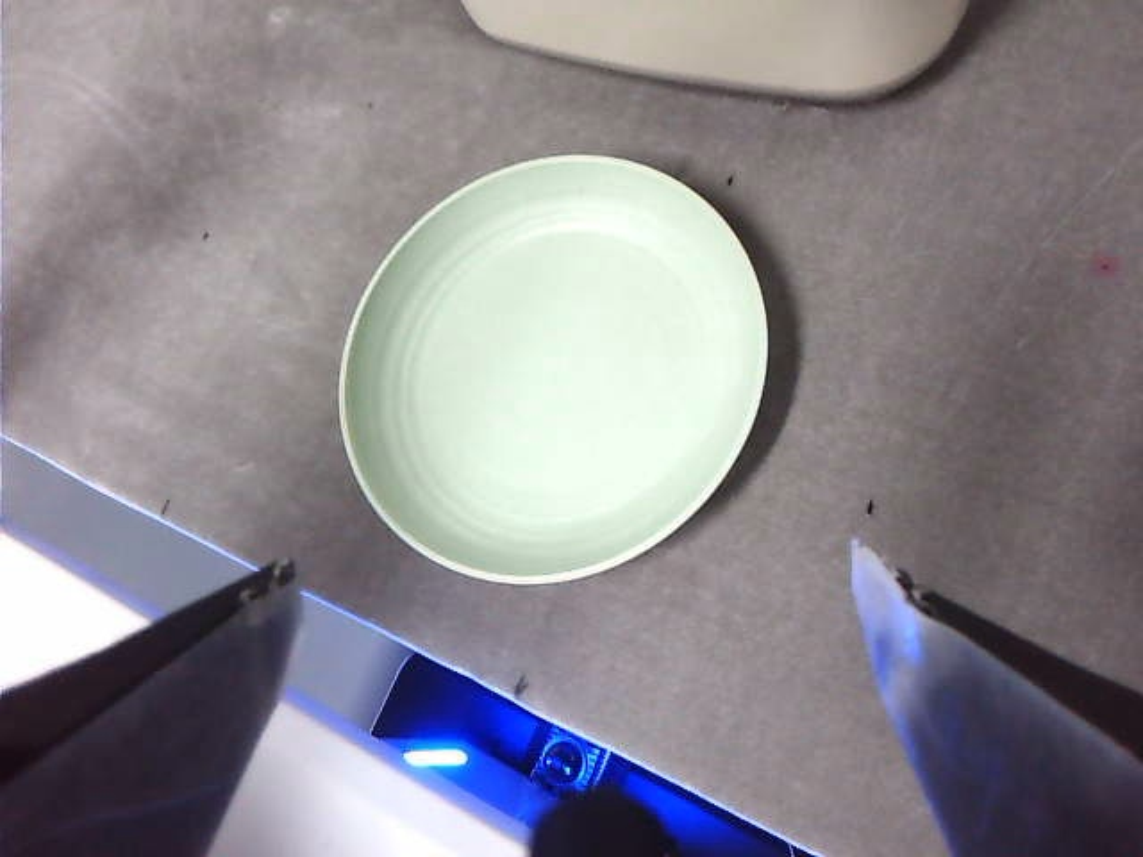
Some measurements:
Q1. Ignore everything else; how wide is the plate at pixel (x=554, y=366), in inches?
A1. Something like 7.8 in.

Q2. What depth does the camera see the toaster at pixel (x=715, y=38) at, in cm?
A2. 34.5 cm from the camera.

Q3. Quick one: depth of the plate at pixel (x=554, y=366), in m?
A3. Close to 0.373 m.

